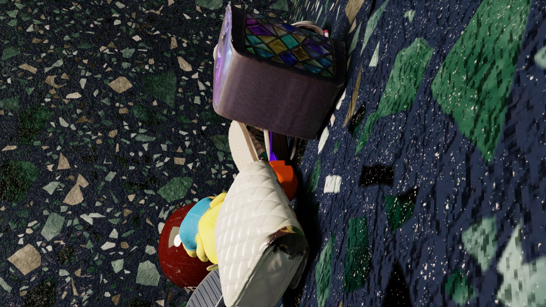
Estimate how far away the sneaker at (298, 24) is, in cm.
87.5
